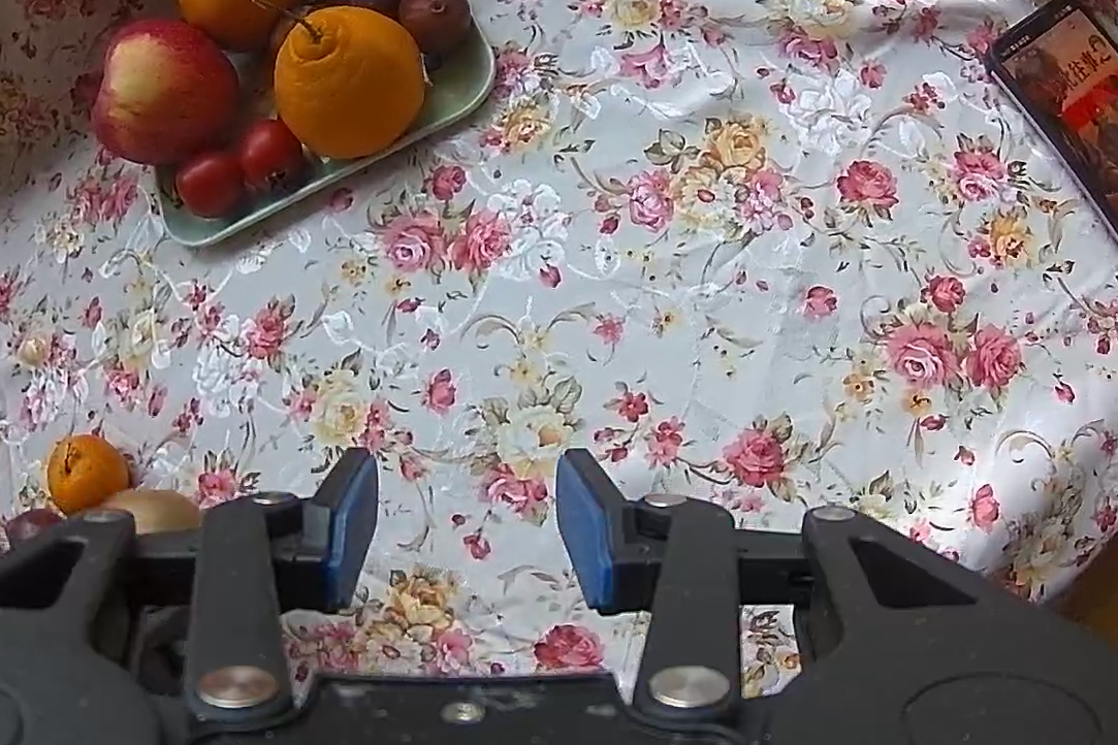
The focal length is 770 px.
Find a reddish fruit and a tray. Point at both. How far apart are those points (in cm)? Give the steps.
Reddish fruit: pixel (209, 185), depth: about 35.9 cm
Tray: pixel (460, 87), depth: about 35.7 cm
Offset across the image: about 13.0 cm
Depth offset = 35.9 - 35.7 = 0.2 cm
Total distance = sqrt(offset across the image^2 + depth offset^2) = sqrt(13.0^2 + 0.2^2) = 13.0 cm
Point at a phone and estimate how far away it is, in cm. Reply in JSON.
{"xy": [1063, 68], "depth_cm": 27.5}
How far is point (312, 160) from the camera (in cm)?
37.2
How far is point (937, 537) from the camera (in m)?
0.240
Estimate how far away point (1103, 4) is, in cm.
27.0
